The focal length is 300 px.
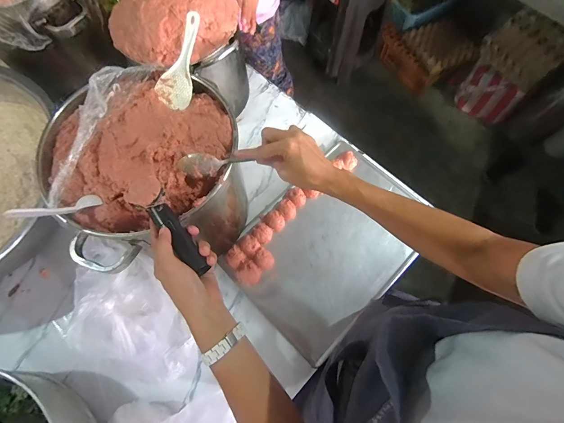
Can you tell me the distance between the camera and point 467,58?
5.526 ft

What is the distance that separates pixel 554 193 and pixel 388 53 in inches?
44.61

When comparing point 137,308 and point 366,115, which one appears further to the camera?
point 366,115

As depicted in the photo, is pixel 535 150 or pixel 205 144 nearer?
pixel 205 144

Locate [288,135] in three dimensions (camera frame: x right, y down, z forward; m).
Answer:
(0.009, -0.106, 0.416)

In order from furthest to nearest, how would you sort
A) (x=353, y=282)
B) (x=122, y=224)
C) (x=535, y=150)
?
(x=535, y=150), (x=353, y=282), (x=122, y=224)

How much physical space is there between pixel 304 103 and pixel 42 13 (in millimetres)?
1317

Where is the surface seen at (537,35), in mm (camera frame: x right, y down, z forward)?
(1113, -769, 1304)

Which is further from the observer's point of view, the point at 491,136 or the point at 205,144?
the point at 491,136

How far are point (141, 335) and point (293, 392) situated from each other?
32.0cm

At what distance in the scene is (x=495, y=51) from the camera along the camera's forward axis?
146.5 centimetres

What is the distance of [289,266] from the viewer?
0.70 meters

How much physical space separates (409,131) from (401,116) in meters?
0.09

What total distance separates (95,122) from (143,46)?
221 millimetres

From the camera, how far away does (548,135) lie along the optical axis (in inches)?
57.23

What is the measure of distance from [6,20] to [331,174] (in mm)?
732

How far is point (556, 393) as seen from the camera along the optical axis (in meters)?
0.20

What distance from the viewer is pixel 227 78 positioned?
2.302 feet

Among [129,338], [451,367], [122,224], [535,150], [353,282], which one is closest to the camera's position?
[451,367]

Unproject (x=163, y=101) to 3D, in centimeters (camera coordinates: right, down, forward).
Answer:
(-19.9, -18.5, 50.3)

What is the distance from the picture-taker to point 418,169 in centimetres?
158.3

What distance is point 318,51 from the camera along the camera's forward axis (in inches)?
66.85

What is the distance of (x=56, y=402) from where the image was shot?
0.52 m
